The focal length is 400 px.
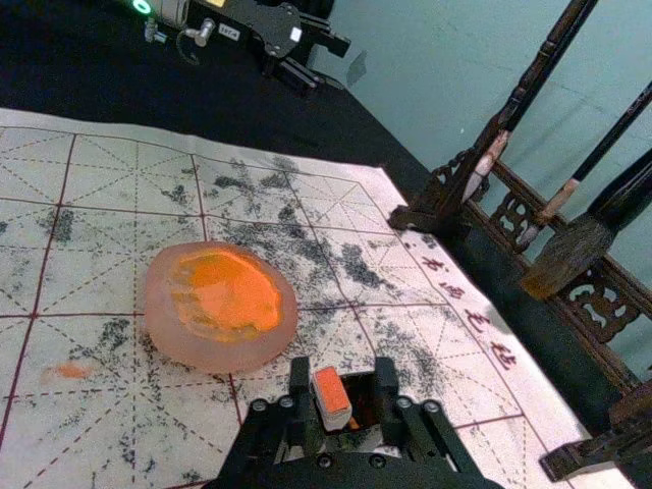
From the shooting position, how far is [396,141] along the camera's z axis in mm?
662

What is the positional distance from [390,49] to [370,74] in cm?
6.5

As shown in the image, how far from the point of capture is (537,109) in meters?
0.46

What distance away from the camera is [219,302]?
24.4 cm

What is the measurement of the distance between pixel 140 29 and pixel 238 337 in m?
0.64

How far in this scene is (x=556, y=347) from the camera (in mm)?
353

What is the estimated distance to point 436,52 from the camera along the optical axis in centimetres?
60.8

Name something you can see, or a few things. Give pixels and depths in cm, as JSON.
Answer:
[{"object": "block", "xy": [330, 392], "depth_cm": 14.8}]

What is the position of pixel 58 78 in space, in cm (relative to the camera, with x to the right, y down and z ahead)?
(-28.0, -17.6, 42.0)

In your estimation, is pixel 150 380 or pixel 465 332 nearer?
pixel 150 380

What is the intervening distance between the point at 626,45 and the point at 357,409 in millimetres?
437

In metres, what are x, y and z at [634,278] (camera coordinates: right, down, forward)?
(0.204, 0.022, 0.261)

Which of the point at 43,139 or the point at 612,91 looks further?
the point at 612,91

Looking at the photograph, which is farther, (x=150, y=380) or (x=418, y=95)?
(x=418, y=95)

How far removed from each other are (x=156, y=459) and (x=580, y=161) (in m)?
0.46

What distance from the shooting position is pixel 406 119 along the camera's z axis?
661mm

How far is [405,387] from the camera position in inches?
10.25

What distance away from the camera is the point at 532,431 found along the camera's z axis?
0.27 metres
